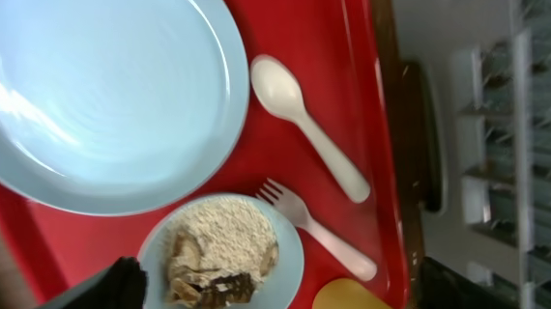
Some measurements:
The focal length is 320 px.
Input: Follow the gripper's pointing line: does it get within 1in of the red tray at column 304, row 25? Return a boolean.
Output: False
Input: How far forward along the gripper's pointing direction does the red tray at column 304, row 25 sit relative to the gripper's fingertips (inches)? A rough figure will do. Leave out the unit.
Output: 8
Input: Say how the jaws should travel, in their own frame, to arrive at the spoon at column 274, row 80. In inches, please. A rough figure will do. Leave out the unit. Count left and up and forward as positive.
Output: [+0, +1, +7]
